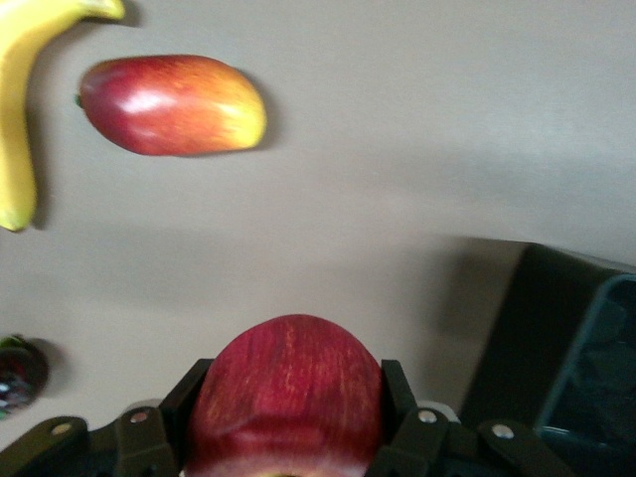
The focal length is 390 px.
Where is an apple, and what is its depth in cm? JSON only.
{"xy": [286, 397], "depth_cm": 10.4}
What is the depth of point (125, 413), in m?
0.11
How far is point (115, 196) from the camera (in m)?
0.31
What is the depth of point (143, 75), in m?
0.23
